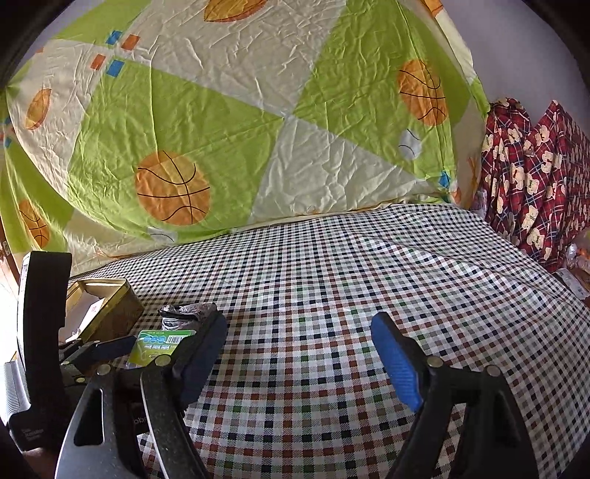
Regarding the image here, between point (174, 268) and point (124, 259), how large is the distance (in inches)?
8.26

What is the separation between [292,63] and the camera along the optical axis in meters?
0.29

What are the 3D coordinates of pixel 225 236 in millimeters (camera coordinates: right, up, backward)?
(-148, 36, -450)

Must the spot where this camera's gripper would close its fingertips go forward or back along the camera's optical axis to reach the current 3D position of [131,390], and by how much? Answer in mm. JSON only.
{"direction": "back", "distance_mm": 76}

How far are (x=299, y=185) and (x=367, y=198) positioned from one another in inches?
5.48

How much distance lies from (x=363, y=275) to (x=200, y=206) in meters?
0.31

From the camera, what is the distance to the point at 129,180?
0.34 meters

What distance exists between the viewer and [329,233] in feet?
1.26

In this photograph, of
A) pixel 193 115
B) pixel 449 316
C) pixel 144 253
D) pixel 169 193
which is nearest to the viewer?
pixel 449 316

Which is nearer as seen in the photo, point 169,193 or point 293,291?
point 293,291

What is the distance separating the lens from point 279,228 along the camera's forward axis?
43.5cm

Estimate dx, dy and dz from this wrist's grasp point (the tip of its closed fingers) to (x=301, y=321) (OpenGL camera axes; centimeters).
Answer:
(0.3, -3.2, -9.2)

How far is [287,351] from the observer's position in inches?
7.49

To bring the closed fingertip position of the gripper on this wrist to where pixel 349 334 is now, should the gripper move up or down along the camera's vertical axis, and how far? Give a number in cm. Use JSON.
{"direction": "down", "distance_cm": 3.8}

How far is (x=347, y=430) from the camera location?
117 mm

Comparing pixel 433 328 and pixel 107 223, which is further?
pixel 107 223

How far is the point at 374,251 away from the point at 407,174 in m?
0.22

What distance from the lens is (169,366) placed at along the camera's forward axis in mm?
66

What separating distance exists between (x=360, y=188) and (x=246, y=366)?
371 mm

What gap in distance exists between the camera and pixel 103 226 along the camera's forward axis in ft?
1.23

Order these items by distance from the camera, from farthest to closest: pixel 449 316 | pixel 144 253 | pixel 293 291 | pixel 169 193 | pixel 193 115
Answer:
pixel 144 253 > pixel 169 193 > pixel 193 115 > pixel 293 291 > pixel 449 316

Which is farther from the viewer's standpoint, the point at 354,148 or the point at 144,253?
the point at 144,253

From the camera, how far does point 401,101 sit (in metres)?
0.34

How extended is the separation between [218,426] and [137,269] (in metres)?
0.38

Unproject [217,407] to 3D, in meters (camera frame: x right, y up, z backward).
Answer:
(-0.064, -0.123, -0.142)

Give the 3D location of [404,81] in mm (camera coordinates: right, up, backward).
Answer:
(218, 352, -324)

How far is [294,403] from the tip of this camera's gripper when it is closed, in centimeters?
7.7
